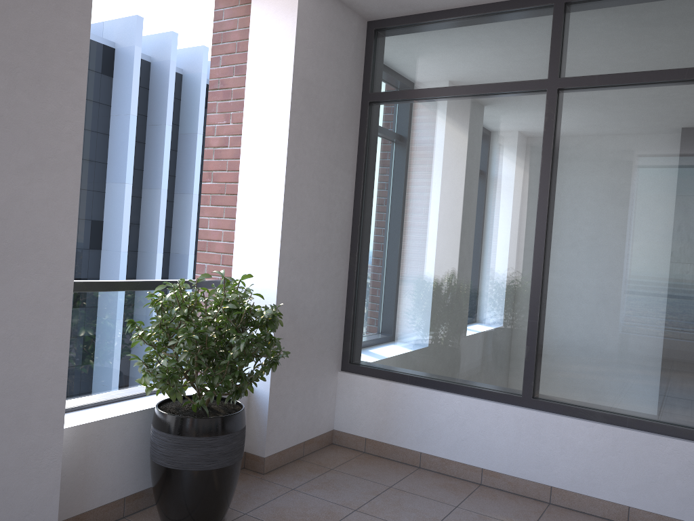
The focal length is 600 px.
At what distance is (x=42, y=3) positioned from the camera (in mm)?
2161

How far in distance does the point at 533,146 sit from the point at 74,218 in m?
2.52

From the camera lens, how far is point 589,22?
339cm

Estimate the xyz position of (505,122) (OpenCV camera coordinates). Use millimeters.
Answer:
(958, -831, 3622)

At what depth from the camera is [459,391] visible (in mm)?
3707

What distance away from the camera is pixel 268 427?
3.49 m

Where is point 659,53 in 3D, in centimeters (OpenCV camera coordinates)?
(167, -110, 320)

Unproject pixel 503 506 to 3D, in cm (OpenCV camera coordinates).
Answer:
(86, 135, 330)

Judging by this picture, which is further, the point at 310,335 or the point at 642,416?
the point at 310,335

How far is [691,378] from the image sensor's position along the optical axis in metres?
3.09

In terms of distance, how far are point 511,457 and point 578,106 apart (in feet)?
6.74

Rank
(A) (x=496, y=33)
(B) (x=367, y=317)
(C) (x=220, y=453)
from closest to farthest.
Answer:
(C) (x=220, y=453), (A) (x=496, y=33), (B) (x=367, y=317)

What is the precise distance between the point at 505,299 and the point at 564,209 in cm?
62

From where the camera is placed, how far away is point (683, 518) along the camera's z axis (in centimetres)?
305

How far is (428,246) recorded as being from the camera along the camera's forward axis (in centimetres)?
386

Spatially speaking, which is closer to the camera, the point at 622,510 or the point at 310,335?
the point at 622,510

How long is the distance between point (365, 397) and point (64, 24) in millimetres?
2776

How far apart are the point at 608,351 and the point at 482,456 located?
0.96 metres

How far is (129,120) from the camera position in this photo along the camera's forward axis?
5914 cm

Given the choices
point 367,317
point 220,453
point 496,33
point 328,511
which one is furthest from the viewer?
point 367,317

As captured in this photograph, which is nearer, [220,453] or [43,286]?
[43,286]

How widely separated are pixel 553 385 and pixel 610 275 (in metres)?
0.70

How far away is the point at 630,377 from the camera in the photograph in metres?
3.24
